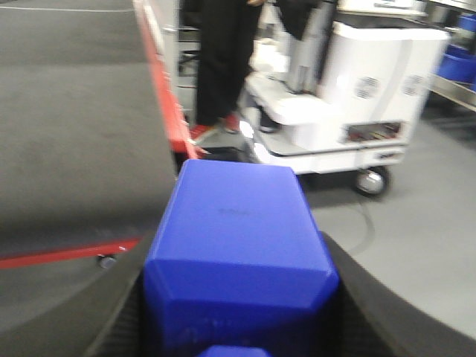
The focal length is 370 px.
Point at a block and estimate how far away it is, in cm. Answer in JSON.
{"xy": [238, 246], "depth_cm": 9.0}
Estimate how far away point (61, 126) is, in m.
0.66
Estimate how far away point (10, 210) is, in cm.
47.9
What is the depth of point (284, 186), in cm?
12.0
